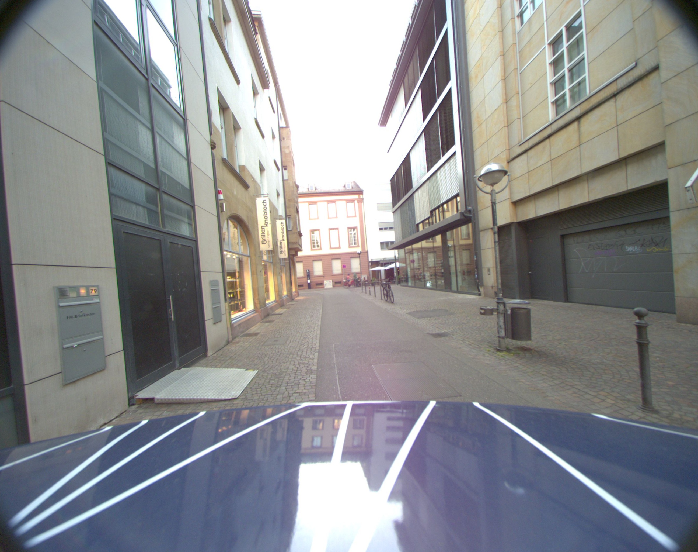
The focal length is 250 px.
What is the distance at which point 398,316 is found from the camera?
31.7ft

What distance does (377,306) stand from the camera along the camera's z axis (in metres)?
13.0

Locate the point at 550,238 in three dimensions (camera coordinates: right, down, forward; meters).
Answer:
(7.06, -1.41, 8.66)

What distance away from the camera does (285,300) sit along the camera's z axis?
15256mm

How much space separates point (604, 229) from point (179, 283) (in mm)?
10692

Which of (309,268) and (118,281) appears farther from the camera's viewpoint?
(309,268)

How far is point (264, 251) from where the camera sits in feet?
32.6

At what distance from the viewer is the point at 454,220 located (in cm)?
1223

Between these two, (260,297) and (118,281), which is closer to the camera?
(118,281)

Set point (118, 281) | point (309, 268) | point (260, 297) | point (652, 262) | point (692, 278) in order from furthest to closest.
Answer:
point (309, 268), point (260, 297), point (652, 262), point (692, 278), point (118, 281)

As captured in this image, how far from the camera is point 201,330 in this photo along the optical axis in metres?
4.94

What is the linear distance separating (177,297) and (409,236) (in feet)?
61.8

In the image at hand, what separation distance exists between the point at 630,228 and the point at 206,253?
1048 centimetres

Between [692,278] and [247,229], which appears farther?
[247,229]

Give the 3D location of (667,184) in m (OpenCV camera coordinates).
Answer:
(6.81, -2.02, 5.27)

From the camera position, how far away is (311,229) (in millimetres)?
35068

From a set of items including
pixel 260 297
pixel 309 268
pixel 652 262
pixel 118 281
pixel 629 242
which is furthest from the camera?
pixel 309 268

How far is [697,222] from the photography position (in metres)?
4.76

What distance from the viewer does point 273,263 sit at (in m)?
13.2

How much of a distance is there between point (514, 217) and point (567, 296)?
11.0 feet

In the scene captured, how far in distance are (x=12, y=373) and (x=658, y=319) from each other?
10959 millimetres

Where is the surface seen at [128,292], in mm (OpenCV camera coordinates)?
(-2913, 181, 3220)

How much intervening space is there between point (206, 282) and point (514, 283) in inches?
430
